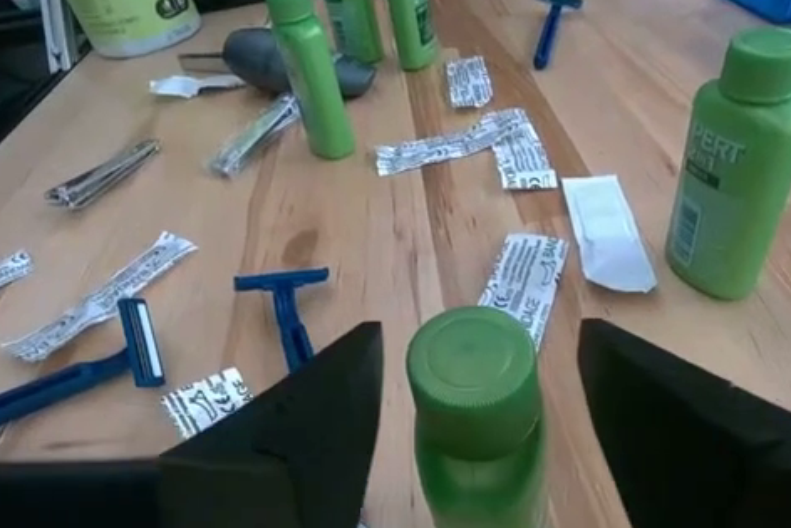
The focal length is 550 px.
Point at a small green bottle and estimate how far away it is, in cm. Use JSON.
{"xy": [299, 29], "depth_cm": 28.6}
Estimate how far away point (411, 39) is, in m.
0.402
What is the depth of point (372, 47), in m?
0.431
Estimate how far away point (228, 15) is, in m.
0.589
